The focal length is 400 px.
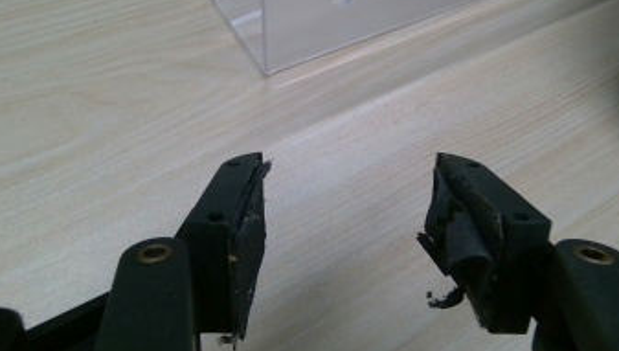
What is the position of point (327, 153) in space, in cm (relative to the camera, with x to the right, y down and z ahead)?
(0.8, -0.9, 17.0)

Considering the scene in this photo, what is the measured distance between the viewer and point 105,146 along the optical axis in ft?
0.542

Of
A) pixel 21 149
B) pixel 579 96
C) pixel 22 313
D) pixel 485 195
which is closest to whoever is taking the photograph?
pixel 485 195

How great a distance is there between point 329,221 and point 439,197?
60 mm

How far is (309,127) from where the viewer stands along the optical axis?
6.95 inches

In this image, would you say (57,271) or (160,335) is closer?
(160,335)

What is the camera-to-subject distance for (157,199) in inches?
6.09

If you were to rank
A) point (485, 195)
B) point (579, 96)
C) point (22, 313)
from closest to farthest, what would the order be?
1. point (485, 195)
2. point (22, 313)
3. point (579, 96)

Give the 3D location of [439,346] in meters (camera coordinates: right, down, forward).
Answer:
(0.044, 0.058, 0.135)

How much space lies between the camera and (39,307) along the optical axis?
133mm

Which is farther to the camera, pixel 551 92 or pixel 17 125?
pixel 551 92

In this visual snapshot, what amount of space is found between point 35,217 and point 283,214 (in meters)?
0.091

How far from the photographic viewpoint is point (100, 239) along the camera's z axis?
14.5cm

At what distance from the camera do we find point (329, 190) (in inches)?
6.36

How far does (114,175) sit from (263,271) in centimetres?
7.1

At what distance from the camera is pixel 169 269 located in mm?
66

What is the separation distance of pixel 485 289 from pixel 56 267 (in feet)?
0.451

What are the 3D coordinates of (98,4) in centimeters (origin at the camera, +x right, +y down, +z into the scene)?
(-11.1, -9.0, 20.8)

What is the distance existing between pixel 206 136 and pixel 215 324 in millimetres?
107

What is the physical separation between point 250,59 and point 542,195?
0.146 meters

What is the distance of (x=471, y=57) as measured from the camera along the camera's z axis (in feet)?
0.675

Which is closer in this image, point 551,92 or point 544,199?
point 544,199

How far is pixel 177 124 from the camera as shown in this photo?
0.567 ft
